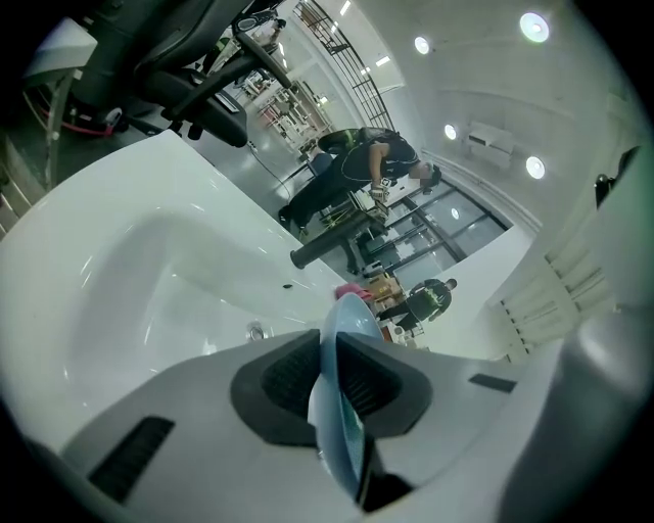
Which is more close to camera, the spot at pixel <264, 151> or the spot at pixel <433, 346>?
the spot at pixel <264, 151>

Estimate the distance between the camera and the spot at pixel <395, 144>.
1.04 m

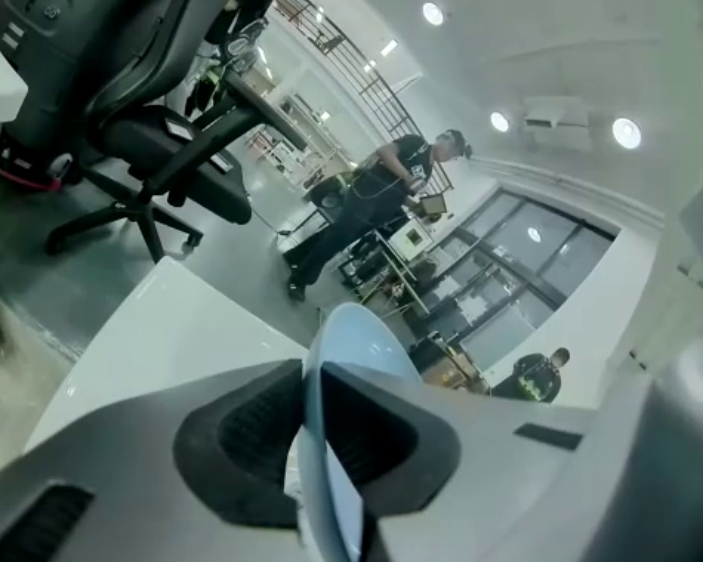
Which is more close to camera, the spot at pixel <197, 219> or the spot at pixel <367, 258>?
the spot at pixel <197, 219>

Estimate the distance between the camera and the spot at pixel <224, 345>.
0.21 m

